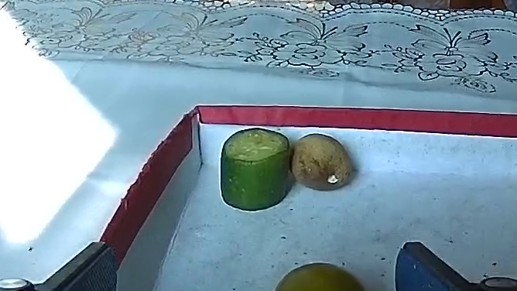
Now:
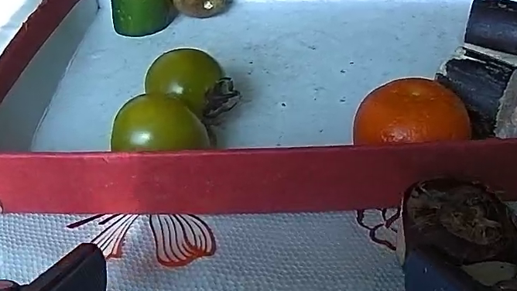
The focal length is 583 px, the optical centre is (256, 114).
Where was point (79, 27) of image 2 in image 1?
[181, 192]
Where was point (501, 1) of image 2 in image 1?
out of view
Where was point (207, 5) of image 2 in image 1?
[332, 180]
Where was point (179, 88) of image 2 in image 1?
out of view
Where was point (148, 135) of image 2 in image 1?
out of view
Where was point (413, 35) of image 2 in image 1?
out of view
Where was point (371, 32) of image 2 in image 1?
[510, 220]
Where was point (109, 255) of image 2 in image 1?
out of view
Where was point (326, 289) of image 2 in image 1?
out of view
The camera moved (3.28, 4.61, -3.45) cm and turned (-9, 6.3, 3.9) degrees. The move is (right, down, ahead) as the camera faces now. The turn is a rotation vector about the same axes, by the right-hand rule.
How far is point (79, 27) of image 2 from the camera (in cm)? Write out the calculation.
In image 1: (181, 192)
Lens distortion: too large to triangulate
Estimated depth ≈ 30.9 cm
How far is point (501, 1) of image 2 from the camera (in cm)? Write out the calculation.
In image 1: out of view, so can't triangulate
Estimated depth ≈ 26.5 cm
